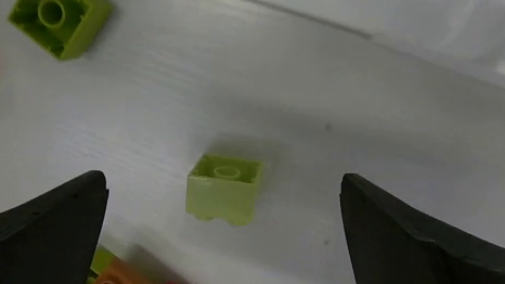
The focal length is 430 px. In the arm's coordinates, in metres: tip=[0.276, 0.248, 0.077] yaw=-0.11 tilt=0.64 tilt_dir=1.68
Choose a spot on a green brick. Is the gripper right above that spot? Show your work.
Green brick: pixel (61, 11)
Going straight down, the gripper lands at: (249, 132)
Error right in the picture ≈ -0.088 m
Error up in the picture ≈ 0.059 m
Picture right, in the arm's axes = (cos(yaw), sin(yaw)) = (cos(-0.11), sin(-0.11)) = (0.994, -0.110)
Picture up, in the arm's axes = (-sin(yaw), cos(yaw)) = (0.110, 0.994)
Move = error right × picture right + error up × picture up = -0.088 × (0.994, -0.110) + 0.059 × (0.110, 0.994) = (-0.081, 0.068) m
New position = tip + move = (0.276, 0.248) + (-0.081, 0.068) = (0.195, 0.316) m
Distance to move = √((-0.081)² + 0.068²) = 0.106 m
Lined up (within 0.02 m)? 0.106 ≥ 0.02, so no
